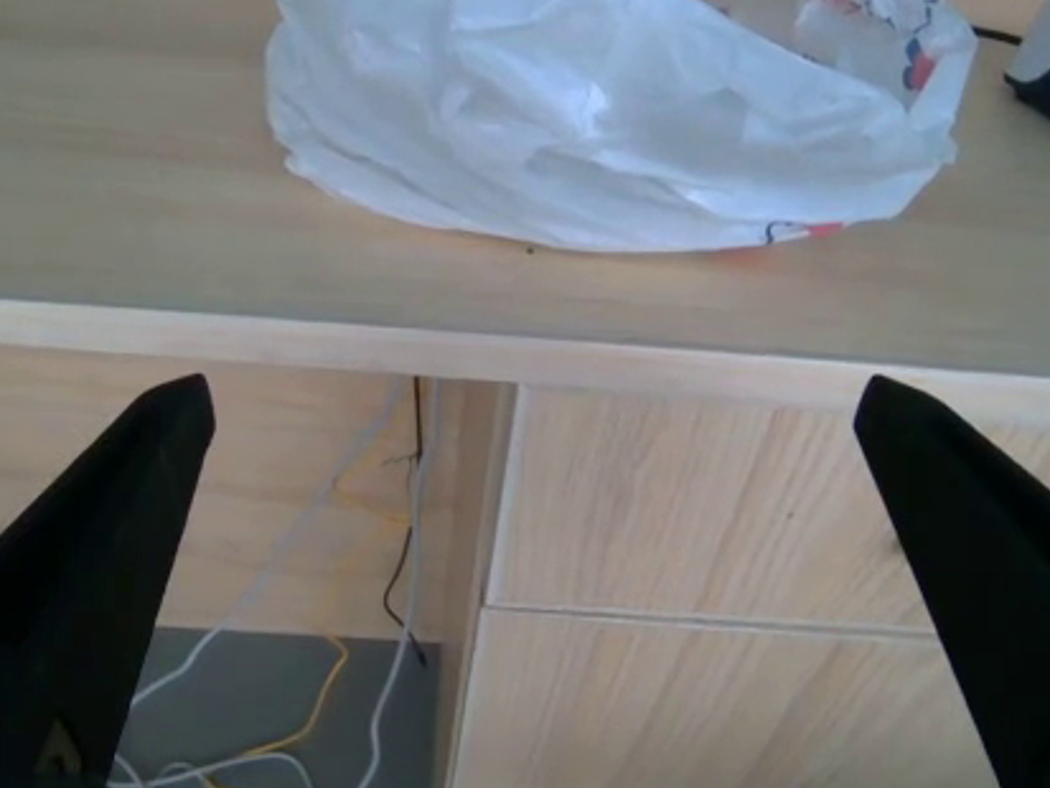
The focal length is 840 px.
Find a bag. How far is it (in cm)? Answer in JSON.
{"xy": [591, 105], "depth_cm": 23.1}
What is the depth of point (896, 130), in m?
0.272
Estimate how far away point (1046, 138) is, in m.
0.423
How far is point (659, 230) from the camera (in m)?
0.277
